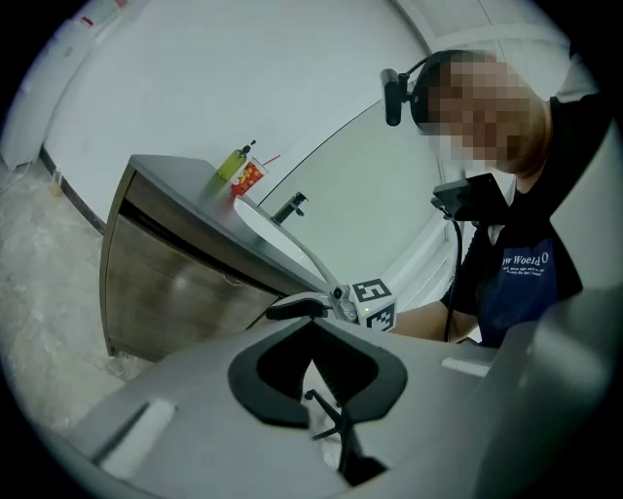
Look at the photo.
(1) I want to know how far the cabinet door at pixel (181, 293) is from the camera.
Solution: Maybe 23.3 cm.
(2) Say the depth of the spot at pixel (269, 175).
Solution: Close to 66.1 cm.
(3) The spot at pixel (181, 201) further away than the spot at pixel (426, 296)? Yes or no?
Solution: No.
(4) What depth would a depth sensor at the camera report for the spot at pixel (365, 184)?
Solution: Around 104.6 cm.
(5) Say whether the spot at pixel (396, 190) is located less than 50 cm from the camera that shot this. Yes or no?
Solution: No.
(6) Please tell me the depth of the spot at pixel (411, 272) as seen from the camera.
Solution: Its depth is about 210.7 cm.
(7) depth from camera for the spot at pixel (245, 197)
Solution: That's 59.6 cm.
